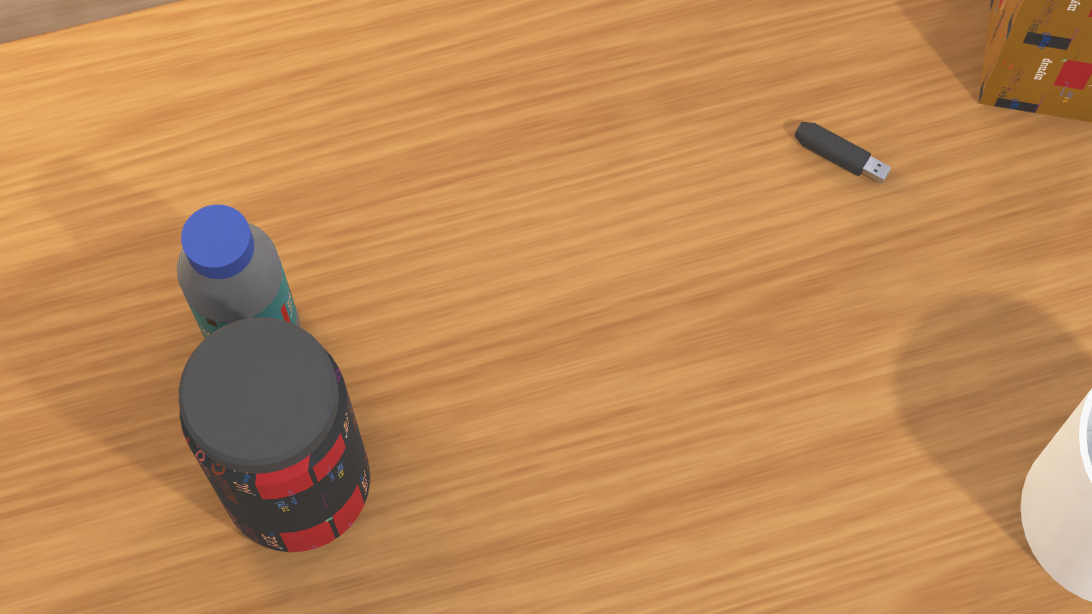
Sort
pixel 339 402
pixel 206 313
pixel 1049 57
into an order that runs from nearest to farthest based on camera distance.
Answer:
pixel 339 402 → pixel 206 313 → pixel 1049 57

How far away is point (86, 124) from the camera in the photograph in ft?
3.211

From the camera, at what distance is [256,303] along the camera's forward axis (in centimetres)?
85.9

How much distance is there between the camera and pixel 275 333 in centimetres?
79.2

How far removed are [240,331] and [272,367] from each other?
0.071ft

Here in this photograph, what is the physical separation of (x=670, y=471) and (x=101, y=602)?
272 millimetres

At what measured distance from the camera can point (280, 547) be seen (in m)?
0.883

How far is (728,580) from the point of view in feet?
2.918

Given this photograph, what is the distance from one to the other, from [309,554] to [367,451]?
0.185 feet

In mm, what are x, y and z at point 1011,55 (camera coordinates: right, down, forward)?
(226, -122, 932)

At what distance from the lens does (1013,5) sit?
918 millimetres

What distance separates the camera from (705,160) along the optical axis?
97.0cm

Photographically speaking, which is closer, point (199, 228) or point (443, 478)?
point (199, 228)

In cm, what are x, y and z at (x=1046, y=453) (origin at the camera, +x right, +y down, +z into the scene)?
(22.6, 6.6, 86.8)

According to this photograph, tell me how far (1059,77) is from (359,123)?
34.9 centimetres

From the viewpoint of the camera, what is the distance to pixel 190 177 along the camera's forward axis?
3.174ft

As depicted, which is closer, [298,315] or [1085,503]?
[1085,503]
